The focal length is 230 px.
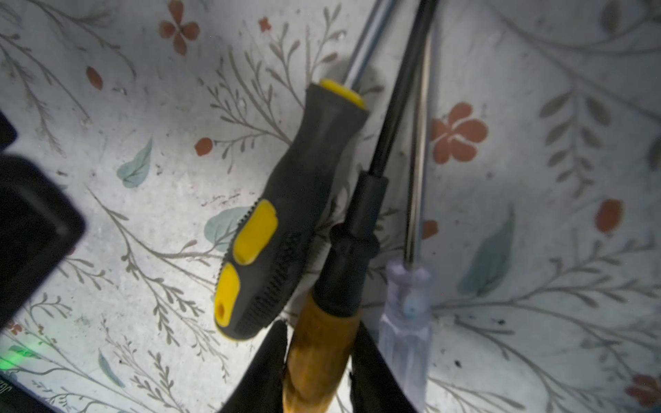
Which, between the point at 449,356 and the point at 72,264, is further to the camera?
the point at 72,264

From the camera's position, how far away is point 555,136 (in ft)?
0.207

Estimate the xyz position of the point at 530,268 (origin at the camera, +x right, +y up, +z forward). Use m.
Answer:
(0.068, -0.020, 0.074)

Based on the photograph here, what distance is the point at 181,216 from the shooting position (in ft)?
0.322

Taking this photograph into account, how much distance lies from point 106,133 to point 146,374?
0.424ft

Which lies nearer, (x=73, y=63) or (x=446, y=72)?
(x=446, y=72)

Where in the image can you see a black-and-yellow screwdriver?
[286,214]

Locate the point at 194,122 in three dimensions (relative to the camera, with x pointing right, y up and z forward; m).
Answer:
(-0.045, 0.027, 0.085)

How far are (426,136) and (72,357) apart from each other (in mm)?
235

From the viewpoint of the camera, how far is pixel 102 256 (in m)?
0.116

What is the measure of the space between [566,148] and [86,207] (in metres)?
0.183

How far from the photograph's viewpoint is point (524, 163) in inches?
2.62

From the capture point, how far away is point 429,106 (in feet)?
0.222

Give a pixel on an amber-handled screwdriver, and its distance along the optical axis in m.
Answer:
(318, 361), 0.078 m

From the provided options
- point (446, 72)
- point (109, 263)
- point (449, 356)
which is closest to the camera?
point (446, 72)

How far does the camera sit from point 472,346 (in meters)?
0.086

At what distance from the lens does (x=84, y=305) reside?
130mm

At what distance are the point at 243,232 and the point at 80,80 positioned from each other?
0.298ft

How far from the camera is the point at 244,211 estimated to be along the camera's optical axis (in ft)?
0.298

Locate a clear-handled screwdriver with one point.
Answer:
(407, 315)
